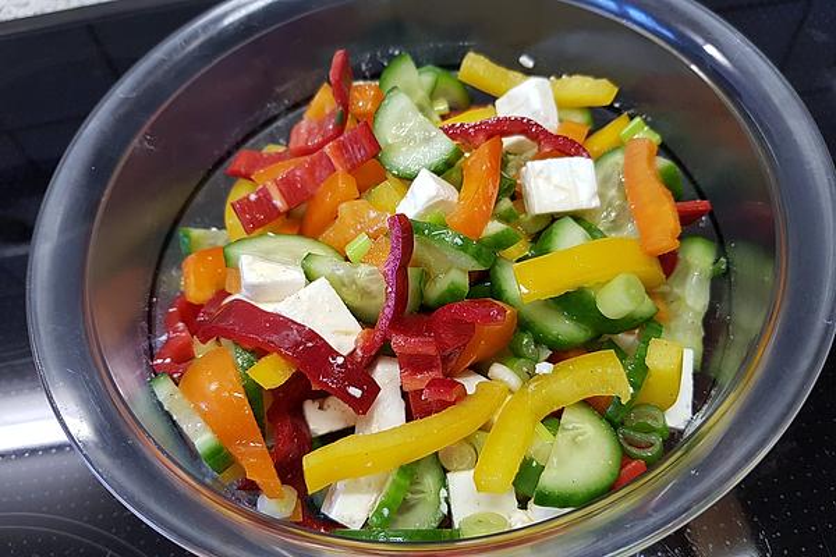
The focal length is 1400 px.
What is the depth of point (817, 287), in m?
0.380
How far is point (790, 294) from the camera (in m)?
0.382
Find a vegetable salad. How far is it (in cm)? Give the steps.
Pixel: (439, 305)
Edge pixels: (163, 405), (707, 209)
Span in pixels = sqrt((707 - 163)^2 + (405 - 209)^2) = 578 px
Physical span: about 16.4 cm
Depth = focal length * physical span / span in pixels = 1400 * 16.4 / 578 = 39.7 cm
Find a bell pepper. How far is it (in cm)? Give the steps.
Pixel: (400, 440)
Edge pixels: (305, 476), (506, 393)
Span in pixels = sqrt((506 - 305)^2 + (476 - 393)^2) = 217 px
Physical span: about 5.8 cm
Depth = focal length * physical span / span in pixels = 1400 * 5.8 / 217 = 37.4 cm
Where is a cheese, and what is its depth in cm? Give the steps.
Pixel: (559, 185)
Edge pixels: (523, 187), (597, 183)
Span in pixels = sqrt((597 - 523)^2 + (187 - 183)^2) = 74 px
Physical span: about 2.2 cm
Depth = focal length * physical span / span in pixels = 1400 * 2.2 / 74 = 41.6 cm
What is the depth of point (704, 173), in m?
0.445
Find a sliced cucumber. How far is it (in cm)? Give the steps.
Pixel: (360, 284)
Edge pixels: (303, 268), (420, 302)
Span in pixels = sqrt((420 - 303)^2 + (302 - 268)^2) = 122 px
Physical span: about 3.5 cm
Depth = focal length * physical span / span in pixels = 1400 * 3.5 / 122 = 40.2 cm
